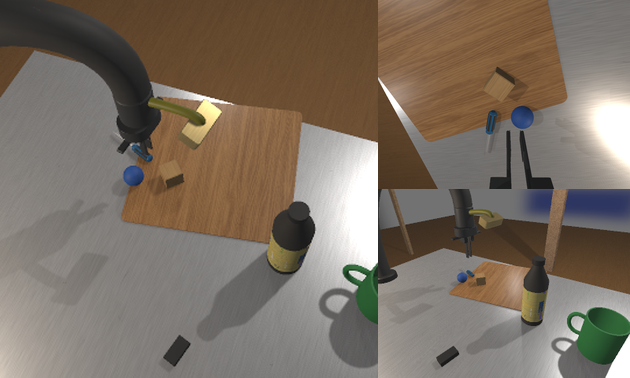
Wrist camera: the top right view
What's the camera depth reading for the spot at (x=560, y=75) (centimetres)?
Approximately 23.8 centimetres.
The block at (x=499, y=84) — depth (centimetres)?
It's about 21.0 centimetres away.
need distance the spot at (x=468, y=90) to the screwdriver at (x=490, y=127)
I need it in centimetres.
About 7.9 centimetres, straight-line.
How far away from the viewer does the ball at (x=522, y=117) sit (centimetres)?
Estimated at 23.1 centimetres.
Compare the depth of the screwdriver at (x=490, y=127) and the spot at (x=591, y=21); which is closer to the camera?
Looks like the spot at (x=591, y=21).
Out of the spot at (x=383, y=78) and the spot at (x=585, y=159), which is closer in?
The spot at (x=383, y=78) is in front.
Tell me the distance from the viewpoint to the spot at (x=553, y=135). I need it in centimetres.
I'd estimate 29.4 centimetres.
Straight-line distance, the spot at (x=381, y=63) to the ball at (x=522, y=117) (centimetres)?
Straight line: 24.9 centimetres.
